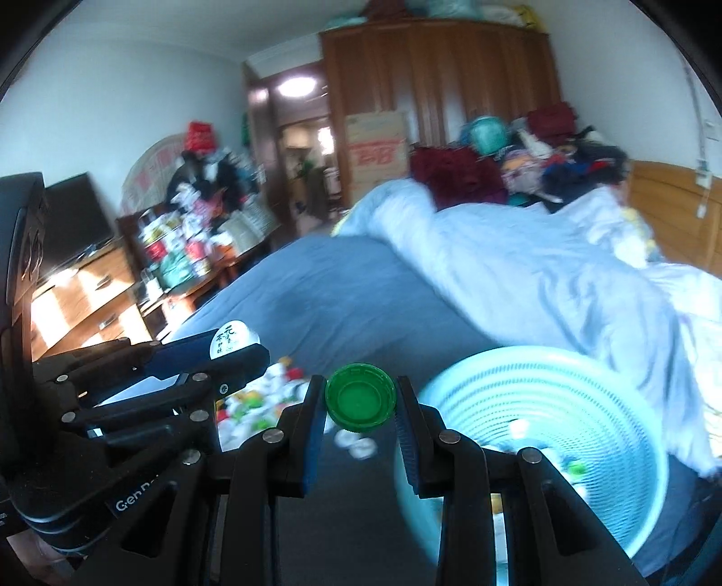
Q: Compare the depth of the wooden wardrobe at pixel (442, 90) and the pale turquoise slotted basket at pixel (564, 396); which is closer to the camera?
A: pale turquoise slotted basket
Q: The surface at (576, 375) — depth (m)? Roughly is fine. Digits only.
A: 0.32
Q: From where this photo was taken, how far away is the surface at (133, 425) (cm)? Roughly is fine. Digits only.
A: 7
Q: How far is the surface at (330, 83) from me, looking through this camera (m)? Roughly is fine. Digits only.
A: 1.66
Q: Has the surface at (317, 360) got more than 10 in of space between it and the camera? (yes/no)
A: yes
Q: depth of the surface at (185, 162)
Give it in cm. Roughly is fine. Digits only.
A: 143
